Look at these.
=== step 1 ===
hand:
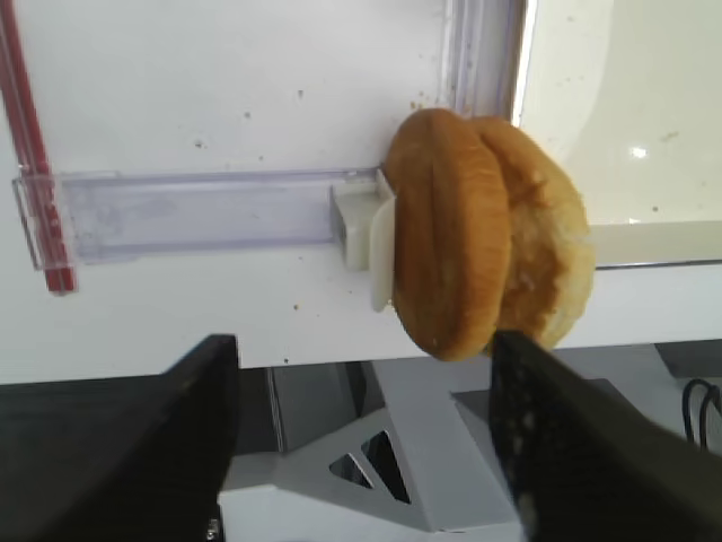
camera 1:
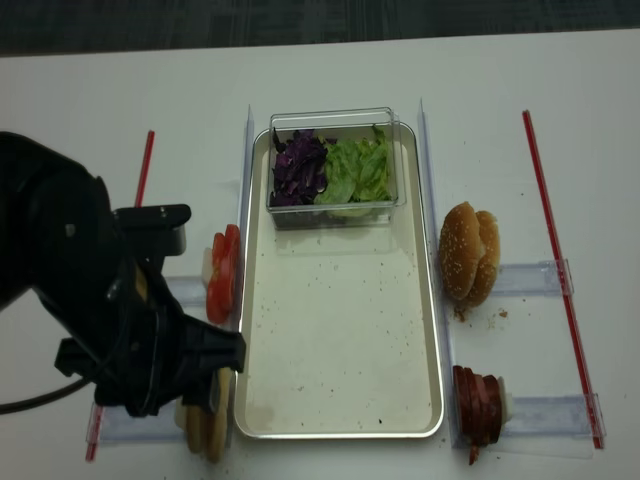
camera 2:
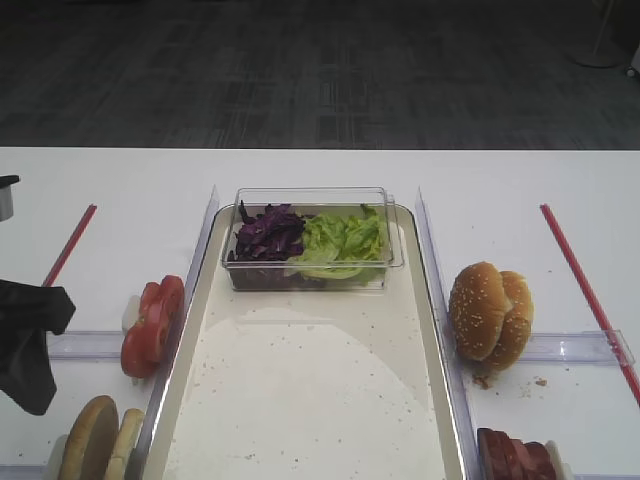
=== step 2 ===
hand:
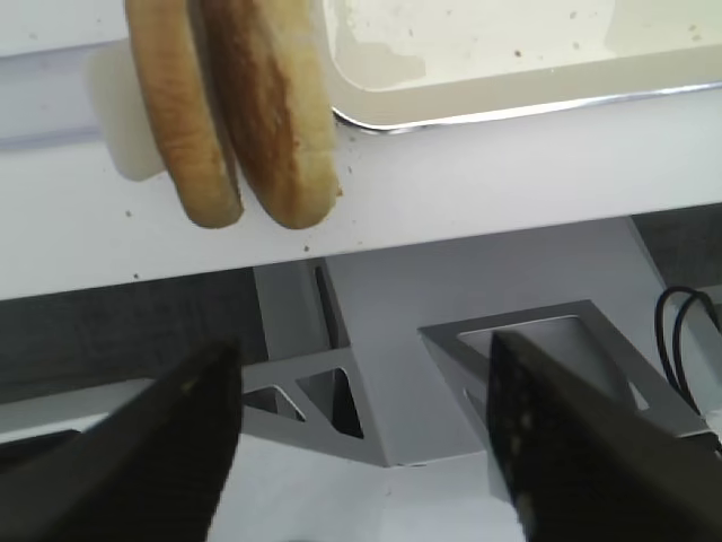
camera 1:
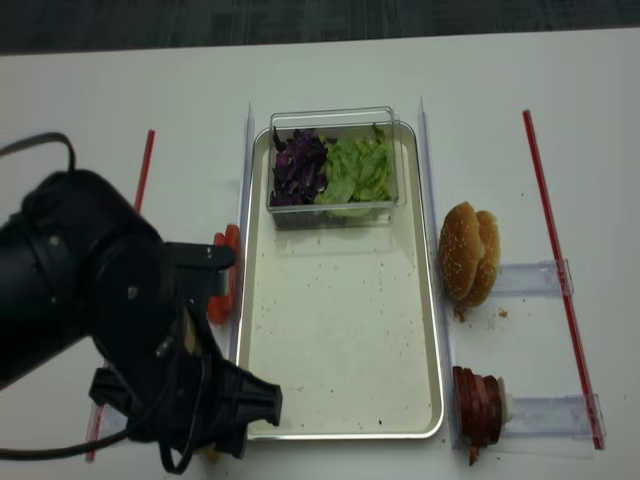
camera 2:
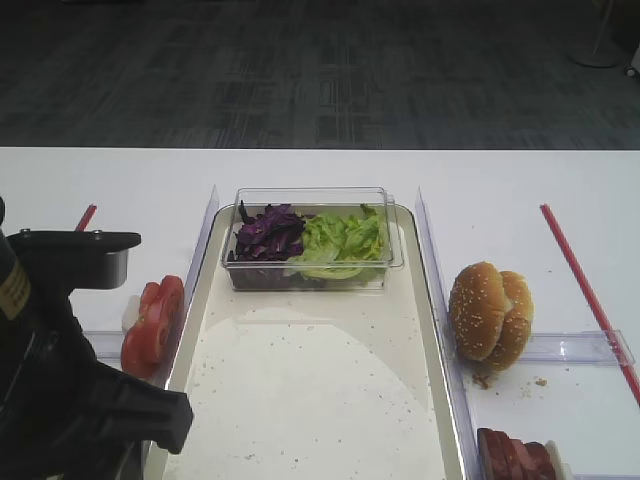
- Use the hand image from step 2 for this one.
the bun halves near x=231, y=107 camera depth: 7.1 in.
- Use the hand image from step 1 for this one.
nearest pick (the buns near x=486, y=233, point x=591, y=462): Point x=591, y=462.
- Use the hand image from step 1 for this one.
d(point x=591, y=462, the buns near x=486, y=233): 3.4 in.
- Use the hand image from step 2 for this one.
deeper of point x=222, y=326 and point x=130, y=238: Point x=222, y=326.
